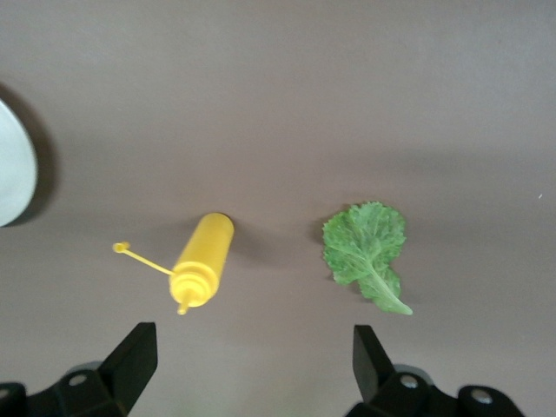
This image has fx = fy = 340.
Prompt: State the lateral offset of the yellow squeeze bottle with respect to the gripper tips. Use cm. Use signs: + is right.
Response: -6.7

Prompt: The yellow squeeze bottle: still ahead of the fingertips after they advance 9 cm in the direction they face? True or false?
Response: true

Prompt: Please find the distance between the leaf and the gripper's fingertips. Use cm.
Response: 30.0

